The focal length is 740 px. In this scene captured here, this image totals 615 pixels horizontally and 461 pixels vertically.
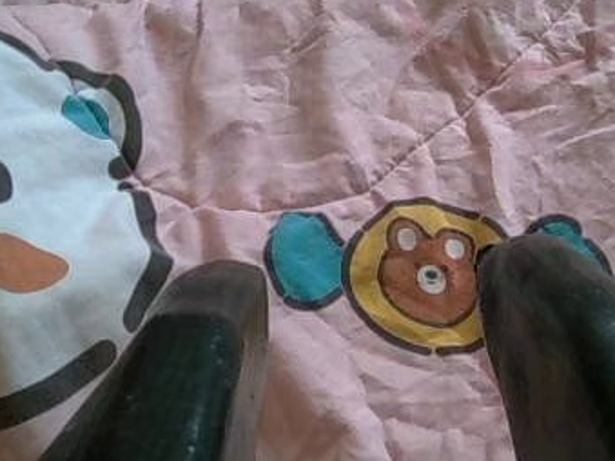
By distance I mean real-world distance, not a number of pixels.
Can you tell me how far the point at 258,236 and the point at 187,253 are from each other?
0.099 ft

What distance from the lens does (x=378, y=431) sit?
271mm

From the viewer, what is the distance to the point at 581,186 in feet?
0.99

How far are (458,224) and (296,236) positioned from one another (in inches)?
2.76

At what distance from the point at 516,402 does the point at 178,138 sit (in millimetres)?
278

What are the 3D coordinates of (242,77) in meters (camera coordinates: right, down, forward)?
(-0.032, -0.076, 0.365)

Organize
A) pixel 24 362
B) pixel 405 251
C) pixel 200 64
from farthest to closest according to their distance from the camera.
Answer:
pixel 200 64 → pixel 405 251 → pixel 24 362

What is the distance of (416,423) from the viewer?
272mm

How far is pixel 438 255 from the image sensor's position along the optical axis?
1.005 feet

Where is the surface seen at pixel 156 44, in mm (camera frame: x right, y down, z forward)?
(-76, -94, 376)

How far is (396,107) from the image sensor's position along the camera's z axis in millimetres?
350

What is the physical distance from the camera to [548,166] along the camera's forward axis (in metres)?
0.31

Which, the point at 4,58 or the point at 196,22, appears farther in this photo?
the point at 196,22

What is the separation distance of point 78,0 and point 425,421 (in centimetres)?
32.5

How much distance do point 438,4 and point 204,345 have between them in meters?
0.34

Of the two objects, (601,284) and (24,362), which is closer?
(601,284)

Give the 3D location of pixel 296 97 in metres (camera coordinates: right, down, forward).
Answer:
(-0.005, -0.065, 0.358)

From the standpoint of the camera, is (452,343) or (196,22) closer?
(452,343)

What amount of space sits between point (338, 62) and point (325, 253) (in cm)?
10.9

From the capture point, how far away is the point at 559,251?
0.09m

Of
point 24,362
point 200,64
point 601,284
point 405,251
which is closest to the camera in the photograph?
point 601,284

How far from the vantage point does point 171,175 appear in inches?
13.24

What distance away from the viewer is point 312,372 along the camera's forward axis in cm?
28.1
